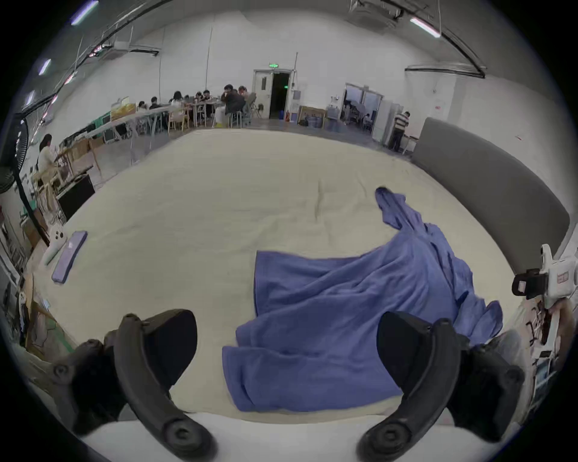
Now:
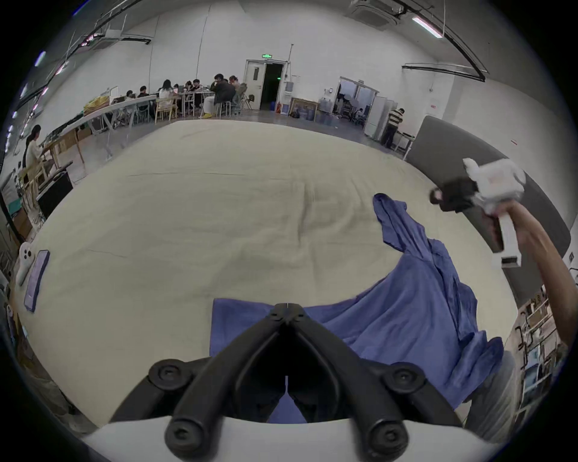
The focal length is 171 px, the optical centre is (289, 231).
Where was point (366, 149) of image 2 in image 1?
[373, 153]
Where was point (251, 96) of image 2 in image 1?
[260, 105]
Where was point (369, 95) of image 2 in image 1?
[375, 100]
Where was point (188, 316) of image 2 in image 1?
[235, 264]
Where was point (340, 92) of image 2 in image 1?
[346, 98]
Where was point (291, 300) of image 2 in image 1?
[314, 254]
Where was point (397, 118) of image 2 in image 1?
[403, 122]
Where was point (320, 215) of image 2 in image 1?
[331, 202]
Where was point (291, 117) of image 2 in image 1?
[300, 125]
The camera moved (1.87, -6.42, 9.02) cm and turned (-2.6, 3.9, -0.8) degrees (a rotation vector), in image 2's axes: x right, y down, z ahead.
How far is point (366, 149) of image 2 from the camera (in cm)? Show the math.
Same point in image 1: (373, 153)
Lens distortion: too large to triangulate
Depth by eye ≈ 102.7 cm
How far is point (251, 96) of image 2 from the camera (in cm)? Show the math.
Same point in image 1: (260, 105)
Lens distortion: too large to triangulate
Depth by eye ≈ 486.8 cm
